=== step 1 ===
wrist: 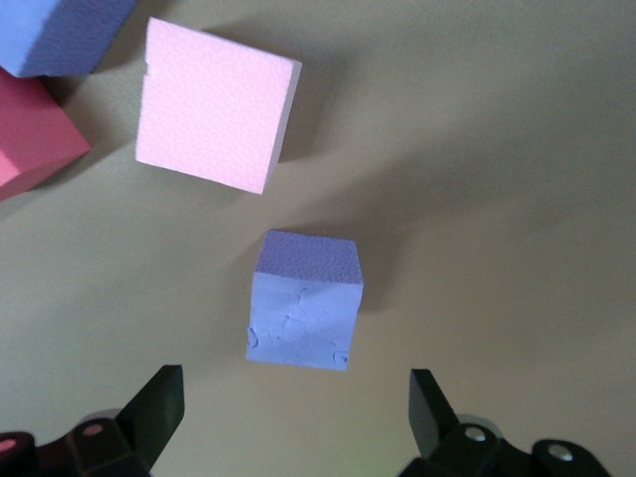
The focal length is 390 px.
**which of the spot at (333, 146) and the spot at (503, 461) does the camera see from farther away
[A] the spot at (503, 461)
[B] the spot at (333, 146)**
B

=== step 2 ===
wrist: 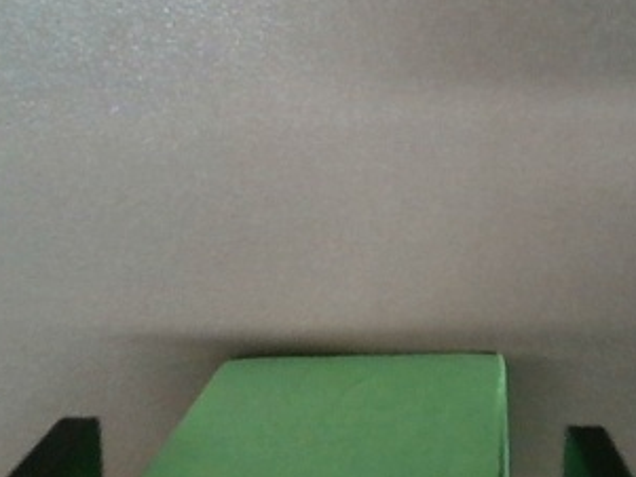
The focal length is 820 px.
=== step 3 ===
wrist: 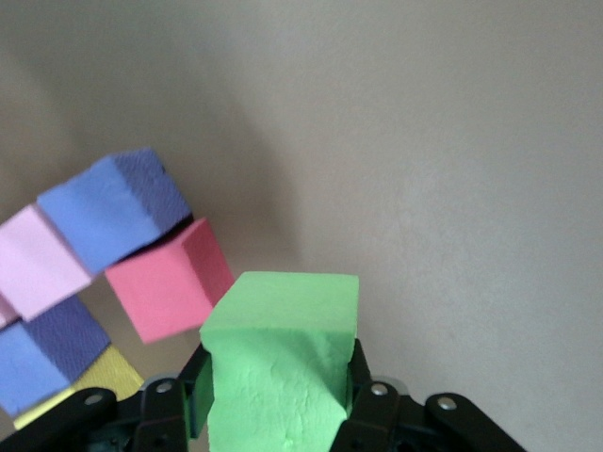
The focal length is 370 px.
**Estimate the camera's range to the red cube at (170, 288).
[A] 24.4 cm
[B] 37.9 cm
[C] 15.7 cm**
A

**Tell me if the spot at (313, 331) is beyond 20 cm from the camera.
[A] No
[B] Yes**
A

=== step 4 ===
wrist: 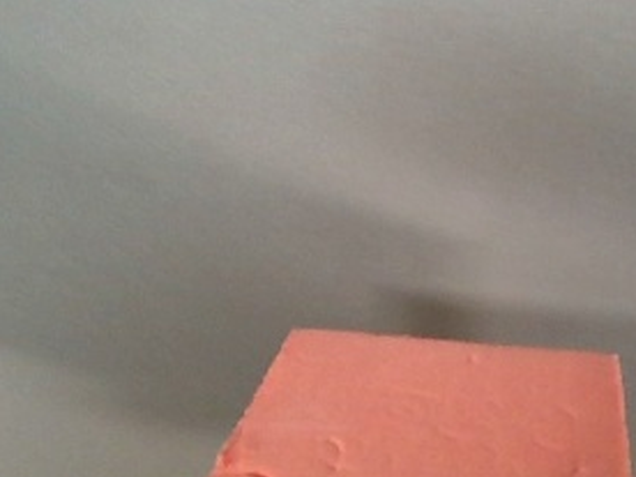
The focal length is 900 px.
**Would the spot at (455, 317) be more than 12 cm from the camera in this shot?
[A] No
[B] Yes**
B

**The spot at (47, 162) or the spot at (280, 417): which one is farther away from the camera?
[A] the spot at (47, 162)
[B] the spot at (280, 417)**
A

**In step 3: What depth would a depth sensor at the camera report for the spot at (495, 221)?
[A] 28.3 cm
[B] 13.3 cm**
A

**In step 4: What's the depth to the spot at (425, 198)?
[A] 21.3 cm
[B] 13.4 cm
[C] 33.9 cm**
A

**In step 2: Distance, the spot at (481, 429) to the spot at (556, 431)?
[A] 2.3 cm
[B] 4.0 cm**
B

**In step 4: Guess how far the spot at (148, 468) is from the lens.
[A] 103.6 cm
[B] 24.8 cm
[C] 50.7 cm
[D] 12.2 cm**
B

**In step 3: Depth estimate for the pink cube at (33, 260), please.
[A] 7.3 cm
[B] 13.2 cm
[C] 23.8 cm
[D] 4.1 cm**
C

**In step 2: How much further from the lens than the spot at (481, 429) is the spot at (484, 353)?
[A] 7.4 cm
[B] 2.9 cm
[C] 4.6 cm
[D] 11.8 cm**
B

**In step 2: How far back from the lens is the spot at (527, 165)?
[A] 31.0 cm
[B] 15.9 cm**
B

